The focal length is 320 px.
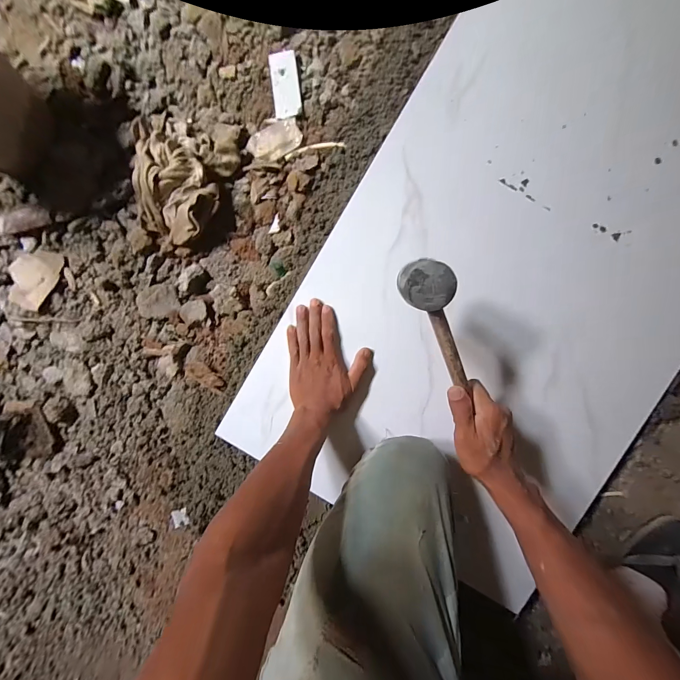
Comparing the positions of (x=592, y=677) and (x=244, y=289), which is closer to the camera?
(x=592, y=677)

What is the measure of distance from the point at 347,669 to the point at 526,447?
0.396 meters

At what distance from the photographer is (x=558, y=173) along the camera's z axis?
50.9 cm

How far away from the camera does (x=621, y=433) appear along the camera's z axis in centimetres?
52.2

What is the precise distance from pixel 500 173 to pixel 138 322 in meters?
0.679

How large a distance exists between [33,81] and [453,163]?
2.445ft

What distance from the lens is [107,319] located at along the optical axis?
1.957ft

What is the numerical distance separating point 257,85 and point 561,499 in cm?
87.9

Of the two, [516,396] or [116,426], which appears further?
[116,426]

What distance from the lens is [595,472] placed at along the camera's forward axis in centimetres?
53.2

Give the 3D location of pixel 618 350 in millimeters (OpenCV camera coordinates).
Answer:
(450, 18, 520)

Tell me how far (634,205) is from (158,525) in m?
0.997

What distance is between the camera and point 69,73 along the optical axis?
1.905 ft

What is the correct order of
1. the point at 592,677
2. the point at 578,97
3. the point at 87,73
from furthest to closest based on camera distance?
the point at 87,73
the point at 578,97
the point at 592,677

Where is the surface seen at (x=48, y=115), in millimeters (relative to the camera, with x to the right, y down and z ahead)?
(-525, -404, 579)

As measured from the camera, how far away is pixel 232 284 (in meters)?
0.593

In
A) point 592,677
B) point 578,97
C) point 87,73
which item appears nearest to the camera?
point 592,677

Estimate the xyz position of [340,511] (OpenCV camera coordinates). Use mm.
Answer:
(0, 227, 426)

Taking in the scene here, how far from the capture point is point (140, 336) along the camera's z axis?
59.8 cm

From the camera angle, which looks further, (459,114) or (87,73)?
(87,73)

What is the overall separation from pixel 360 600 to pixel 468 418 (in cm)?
23.9

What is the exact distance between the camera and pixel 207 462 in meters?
0.557

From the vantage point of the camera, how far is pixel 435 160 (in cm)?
51.5
